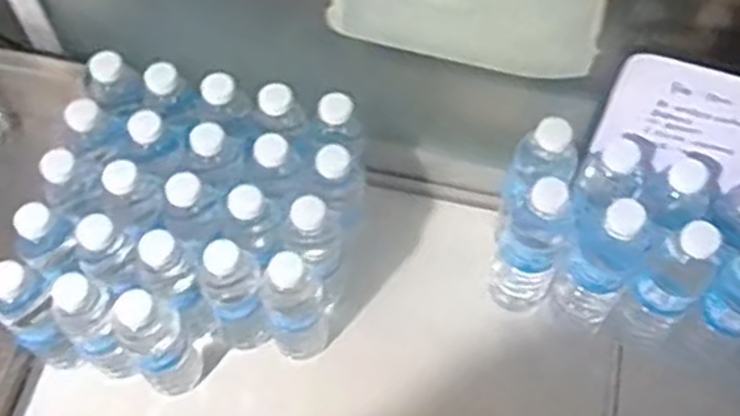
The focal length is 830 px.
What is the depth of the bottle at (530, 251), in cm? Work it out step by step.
Edges: (557, 177), (503, 307)
Actual size ~ 13.7 cm
Size in the image = sqrt((557 - 503)**2 + (307 - 177)**2) = 141 px
Distance from the camera = focal length * actual size / size in the image = 830 * 13.7 / 141 = 80.6 cm
